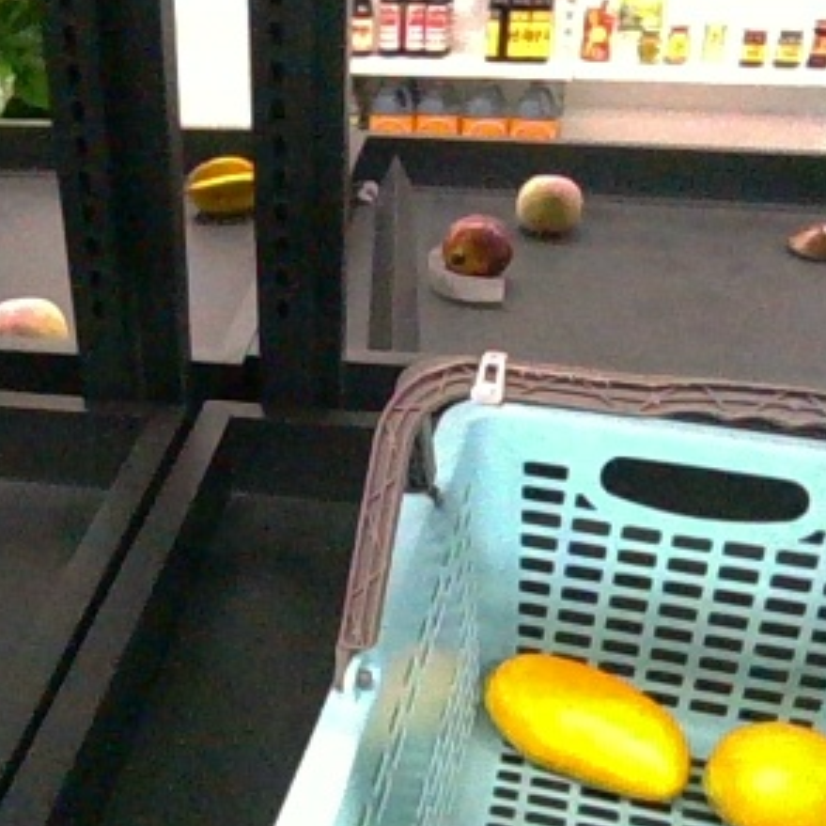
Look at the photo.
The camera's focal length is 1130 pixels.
Q1. Tell me how wide the yellow fruit located at 579,720 is. Give it in centimetres.
A1. 6.1

Q2. Say the depth of the yellow fruit located at 579,720. Give it in centimetres.
A2. 61.7

Q3. How long is the yellow fruit located at 579,720 please, in centimetres?
A3. 11.5

